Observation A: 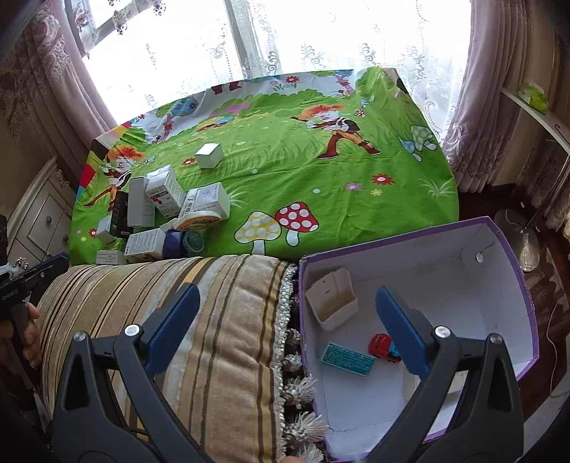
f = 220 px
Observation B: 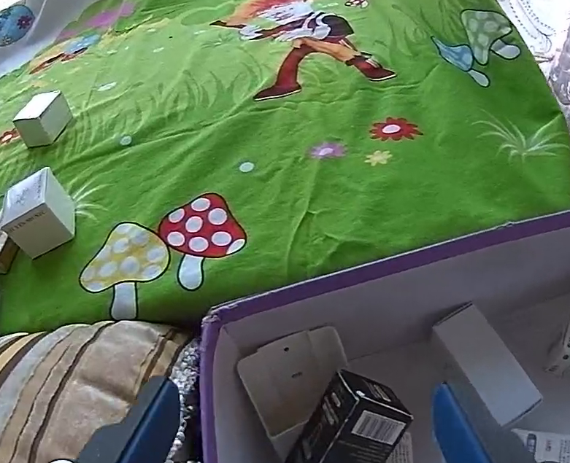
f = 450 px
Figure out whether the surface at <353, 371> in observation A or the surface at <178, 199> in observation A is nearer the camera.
the surface at <353, 371> in observation A

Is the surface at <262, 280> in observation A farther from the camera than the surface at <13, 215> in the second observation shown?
no

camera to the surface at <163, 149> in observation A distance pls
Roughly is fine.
about 21 inches

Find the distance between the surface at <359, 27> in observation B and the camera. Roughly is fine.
about 17 inches

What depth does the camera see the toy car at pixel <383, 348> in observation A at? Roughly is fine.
about 9 inches

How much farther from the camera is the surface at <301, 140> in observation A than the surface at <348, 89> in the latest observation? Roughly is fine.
3 inches

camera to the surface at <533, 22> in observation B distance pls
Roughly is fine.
about 35 inches

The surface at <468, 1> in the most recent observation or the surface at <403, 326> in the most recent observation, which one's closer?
the surface at <403, 326> in the most recent observation

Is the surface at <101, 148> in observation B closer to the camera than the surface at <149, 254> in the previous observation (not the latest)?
no

